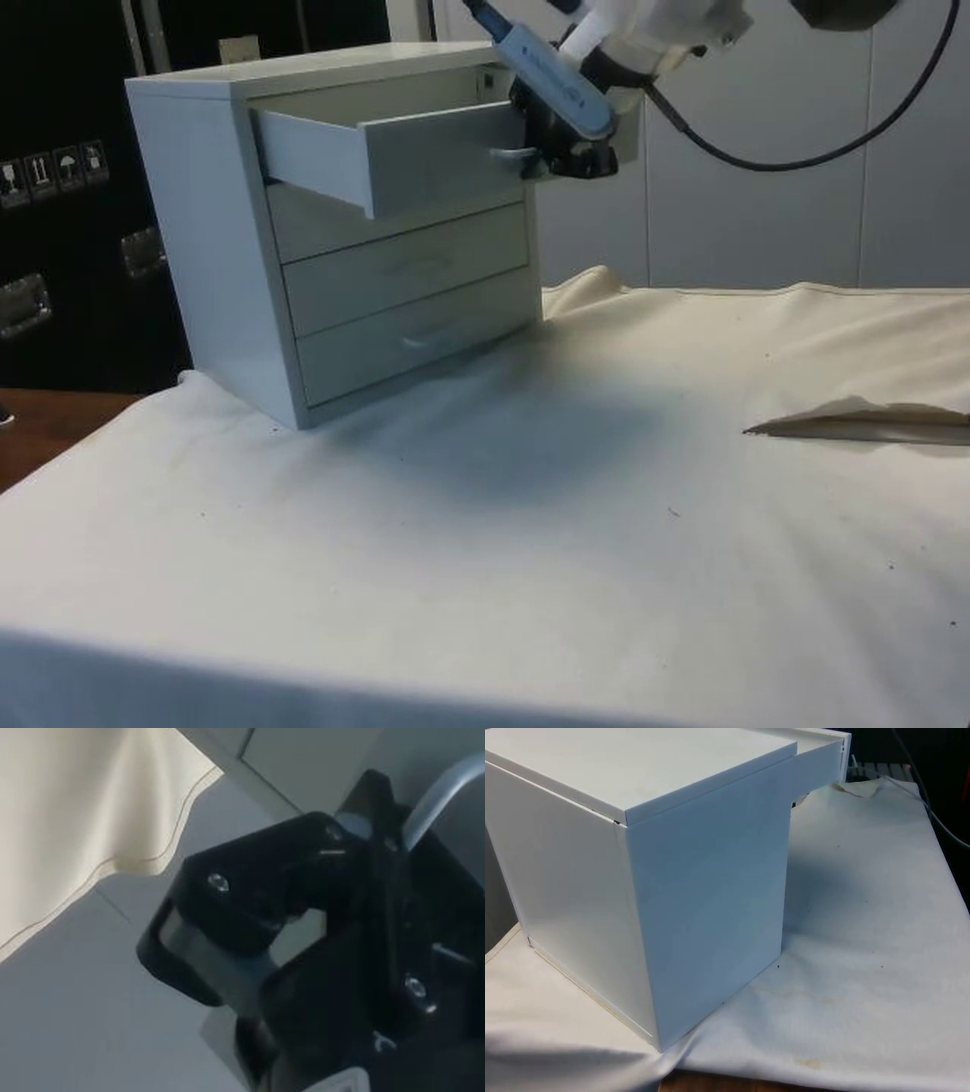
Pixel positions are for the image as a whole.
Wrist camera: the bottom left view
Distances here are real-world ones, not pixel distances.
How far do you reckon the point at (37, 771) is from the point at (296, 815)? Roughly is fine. Roughly 17 cm.
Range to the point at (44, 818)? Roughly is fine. Looks like 59 cm.
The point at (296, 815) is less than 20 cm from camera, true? No.
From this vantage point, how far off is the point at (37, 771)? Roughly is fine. Depth: 55 cm.
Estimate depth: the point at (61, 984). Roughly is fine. It's roughly 136 cm from the lens.
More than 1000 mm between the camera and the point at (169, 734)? No.
